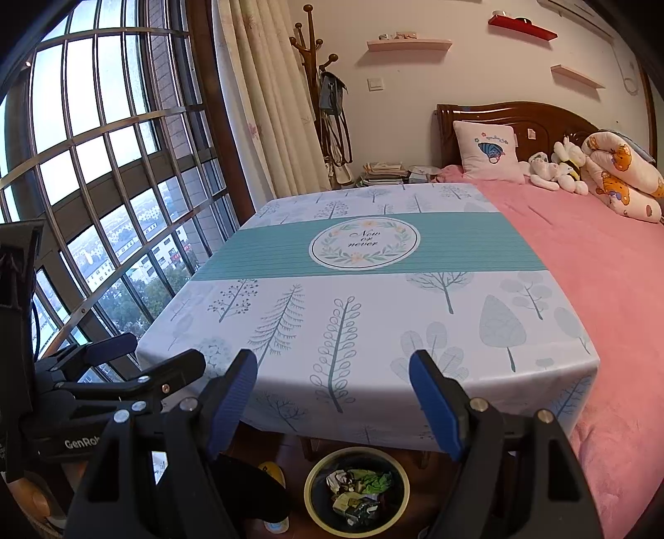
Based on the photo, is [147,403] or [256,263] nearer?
[147,403]

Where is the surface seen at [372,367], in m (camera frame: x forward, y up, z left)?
(0.237, -0.080, -0.038)

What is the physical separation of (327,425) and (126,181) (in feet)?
2.459

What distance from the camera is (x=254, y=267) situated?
44.9 cm

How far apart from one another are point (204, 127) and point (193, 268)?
0.554 m

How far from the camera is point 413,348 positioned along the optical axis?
9.64 inches

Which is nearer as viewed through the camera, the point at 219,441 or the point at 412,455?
the point at 219,441

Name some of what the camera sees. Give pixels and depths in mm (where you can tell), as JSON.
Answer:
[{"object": "pink cover", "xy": [601, 256]}, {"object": "coat stand", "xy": [319, 104], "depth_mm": 970}, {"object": "round dark bin", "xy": [357, 489], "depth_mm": 512}]

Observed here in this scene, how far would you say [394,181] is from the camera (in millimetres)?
1240

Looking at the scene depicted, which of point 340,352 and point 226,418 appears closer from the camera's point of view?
point 226,418

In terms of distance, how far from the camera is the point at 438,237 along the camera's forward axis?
412 mm

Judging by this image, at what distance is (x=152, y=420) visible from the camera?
2.63 inches

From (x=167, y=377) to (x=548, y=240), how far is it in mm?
891

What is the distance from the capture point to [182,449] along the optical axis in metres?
0.053

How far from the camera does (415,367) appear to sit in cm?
11.3

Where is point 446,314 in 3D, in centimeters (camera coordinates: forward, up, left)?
(27.2, -3.3, -13.1)

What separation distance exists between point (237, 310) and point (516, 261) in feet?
1.414

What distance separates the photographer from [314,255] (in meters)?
0.440
